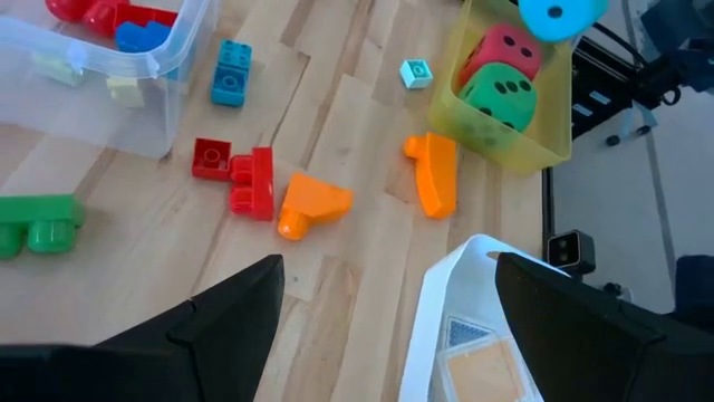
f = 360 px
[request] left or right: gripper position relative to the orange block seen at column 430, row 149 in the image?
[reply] Left
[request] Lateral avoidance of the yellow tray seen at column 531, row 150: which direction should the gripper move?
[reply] Left
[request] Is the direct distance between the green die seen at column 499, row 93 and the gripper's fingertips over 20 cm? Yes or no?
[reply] Yes
